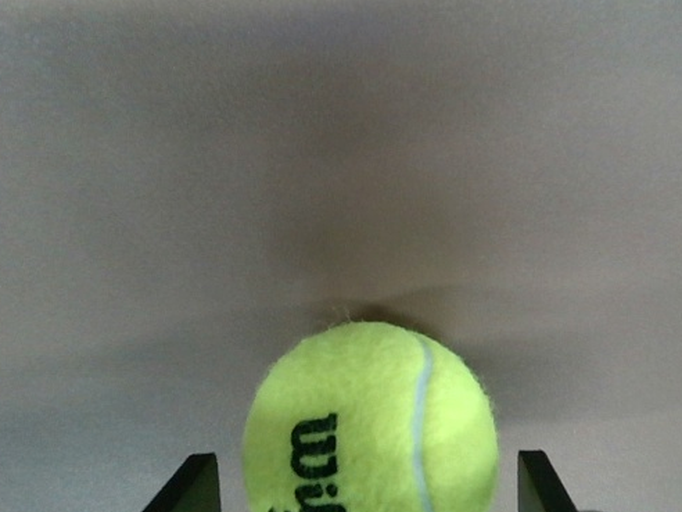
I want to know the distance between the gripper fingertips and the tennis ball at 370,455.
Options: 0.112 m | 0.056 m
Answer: 0.056 m
